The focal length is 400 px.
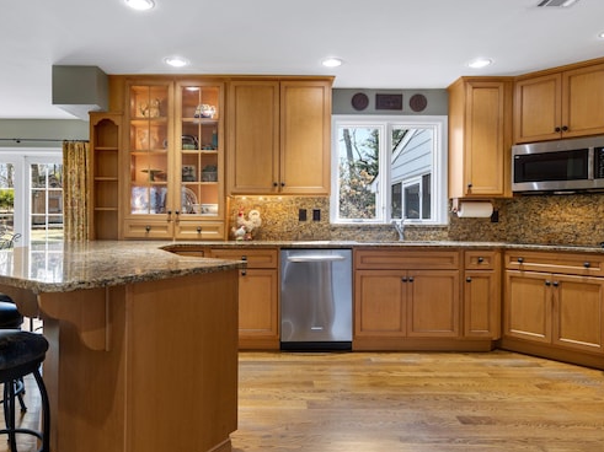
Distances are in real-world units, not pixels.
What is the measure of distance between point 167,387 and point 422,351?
8.52 ft

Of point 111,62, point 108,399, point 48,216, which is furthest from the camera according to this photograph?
point 48,216

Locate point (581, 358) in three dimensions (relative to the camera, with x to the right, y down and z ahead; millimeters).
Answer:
(2217, 1052, 3321)

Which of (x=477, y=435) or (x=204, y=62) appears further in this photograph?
(x=204, y=62)

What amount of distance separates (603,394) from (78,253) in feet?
11.3

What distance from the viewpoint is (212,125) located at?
3788 millimetres

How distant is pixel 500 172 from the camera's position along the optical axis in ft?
12.5

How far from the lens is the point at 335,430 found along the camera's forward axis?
7.24ft

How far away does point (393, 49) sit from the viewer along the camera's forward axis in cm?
317

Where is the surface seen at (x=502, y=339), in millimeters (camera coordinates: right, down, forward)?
(1781, 1013, 3679)

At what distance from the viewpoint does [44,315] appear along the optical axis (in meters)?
1.60

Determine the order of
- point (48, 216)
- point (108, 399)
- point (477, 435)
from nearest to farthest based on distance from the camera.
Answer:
point (108, 399) → point (477, 435) → point (48, 216)

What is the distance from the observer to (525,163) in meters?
3.70

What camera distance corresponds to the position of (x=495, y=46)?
313cm

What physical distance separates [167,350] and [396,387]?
1.80 m

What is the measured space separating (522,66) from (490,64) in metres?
0.30

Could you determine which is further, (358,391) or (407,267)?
(407,267)

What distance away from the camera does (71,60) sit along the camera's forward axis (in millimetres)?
3260

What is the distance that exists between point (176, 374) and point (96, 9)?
229cm

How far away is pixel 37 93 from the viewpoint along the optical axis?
13.6 ft

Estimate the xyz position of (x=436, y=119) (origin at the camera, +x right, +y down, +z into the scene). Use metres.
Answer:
(1.38, -1.10, 4.20)

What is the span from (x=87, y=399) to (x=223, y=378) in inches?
22.1
